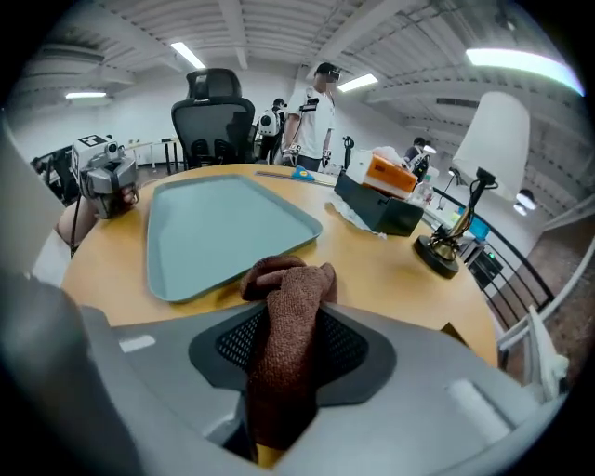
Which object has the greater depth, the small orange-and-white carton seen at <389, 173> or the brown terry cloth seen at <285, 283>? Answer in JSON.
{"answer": "small orange-and-white carton"}
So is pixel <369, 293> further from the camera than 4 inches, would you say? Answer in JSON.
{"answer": true}
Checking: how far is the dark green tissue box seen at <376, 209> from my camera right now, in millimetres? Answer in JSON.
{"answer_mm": 268}
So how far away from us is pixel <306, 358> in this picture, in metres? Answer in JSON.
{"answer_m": 0.063}
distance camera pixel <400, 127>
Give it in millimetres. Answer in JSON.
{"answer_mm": 3295}
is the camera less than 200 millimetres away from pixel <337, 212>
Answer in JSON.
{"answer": false}
